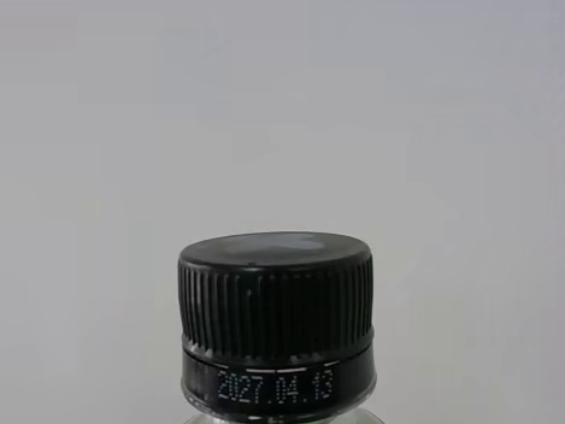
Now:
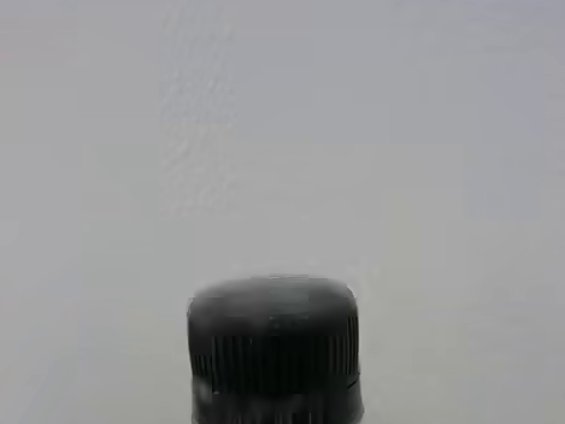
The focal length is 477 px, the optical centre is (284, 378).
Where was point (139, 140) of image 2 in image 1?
[190, 212]
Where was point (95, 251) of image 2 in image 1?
[161, 305]
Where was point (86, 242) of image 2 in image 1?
[152, 299]
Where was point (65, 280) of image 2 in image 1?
[137, 331]
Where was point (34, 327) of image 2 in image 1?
[113, 372]
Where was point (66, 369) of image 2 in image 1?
[143, 405]
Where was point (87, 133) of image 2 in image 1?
[147, 210]
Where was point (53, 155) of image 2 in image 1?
[121, 231]
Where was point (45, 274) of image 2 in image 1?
[120, 327]
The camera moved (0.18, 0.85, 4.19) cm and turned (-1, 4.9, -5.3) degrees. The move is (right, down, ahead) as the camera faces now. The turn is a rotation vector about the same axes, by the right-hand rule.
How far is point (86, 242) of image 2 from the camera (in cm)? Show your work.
Match in image 1: (152, 299)
Lens distortion: small
Corrected for the turn = (152, 299) rotated by (1, -4.9, 5.3) degrees = (115, 274)
Parallax in y = 274 − 242 = 32 px
Pixels from centre = 274 − 378 = -104 px
Depth = (focal length × move down − pixels from centre × move ahead) / parallax = (477 × 0.85 − (-104) × 4.19) / 32 = (405.45 − (-435.76)) / 32 = 841.21 / 32 = 26.3 cm
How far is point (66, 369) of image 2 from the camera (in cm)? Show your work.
Match in image 1: (143, 405)
Lens distortion: small
Corrected for the turn = (143, 405) rotated by (1, -4.9, 5.3) degrees = (96, 382)
Parallax in x = 96 − 66 = 30 px
Pixels from centre = 96 − 284 = -188 px
Depth = (focal length × move right − pixels from centre × move ahead) / parallax = (477 × 0.18 − (-188) × 4.19) / 30 = (85.86 − (-787.72)) / 30 = 873.58 / 30 = 29.1 cm
